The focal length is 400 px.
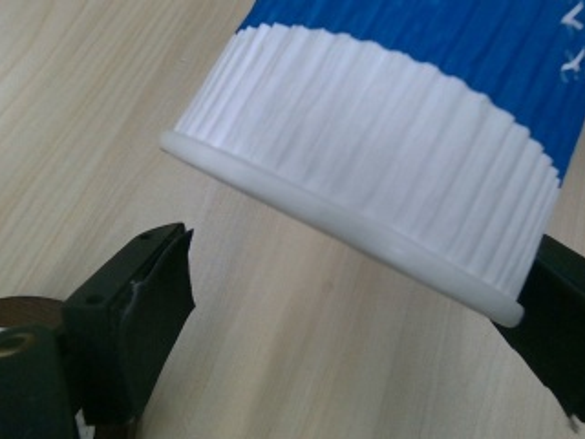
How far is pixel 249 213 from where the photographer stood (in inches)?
8.50

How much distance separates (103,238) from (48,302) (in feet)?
0.128

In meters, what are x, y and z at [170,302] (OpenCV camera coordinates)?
(-0.026, 0.018, 0.085)

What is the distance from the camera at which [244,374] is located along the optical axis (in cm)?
19.0

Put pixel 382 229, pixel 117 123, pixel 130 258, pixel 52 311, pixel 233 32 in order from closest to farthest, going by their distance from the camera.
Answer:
pixel 382 229
pixel 130 258
pixel 52 311
pixel 117 123
pixel 233 32

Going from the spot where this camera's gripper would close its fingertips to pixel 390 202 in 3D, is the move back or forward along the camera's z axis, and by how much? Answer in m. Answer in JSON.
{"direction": "back", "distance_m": 0.058}

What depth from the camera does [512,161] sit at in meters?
0.058

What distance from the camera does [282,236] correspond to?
0.213m

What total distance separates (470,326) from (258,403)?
0.375 ft

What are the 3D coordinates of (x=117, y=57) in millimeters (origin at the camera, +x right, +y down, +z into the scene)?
(-106, -98, 241)

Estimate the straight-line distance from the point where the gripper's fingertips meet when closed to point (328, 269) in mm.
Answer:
98

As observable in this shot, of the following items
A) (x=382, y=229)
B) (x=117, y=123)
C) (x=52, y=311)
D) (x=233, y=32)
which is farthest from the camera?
(x=233, y=32)

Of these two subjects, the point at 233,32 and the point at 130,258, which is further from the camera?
the point at 233,32

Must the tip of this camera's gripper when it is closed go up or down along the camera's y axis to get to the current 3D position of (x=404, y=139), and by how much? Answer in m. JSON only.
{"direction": "up", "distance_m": 0.019}

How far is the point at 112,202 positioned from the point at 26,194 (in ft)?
0.148

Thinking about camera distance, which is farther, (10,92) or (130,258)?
(10,92)

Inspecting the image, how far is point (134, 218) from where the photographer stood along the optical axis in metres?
0.211

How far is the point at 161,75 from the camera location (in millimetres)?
239

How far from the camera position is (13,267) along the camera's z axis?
0.199 meters

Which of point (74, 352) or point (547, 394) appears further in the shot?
point (547, 394)

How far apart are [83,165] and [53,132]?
0.027 meters

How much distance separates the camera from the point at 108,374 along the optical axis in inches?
2.64

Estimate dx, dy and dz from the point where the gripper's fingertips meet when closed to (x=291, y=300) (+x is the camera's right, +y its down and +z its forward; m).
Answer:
(-0.012, 0.034, 0.089)

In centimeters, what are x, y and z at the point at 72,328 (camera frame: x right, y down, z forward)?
(-3.6, 1.8, 6.5)

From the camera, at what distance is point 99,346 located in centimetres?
6.6

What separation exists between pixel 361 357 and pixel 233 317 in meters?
0.067
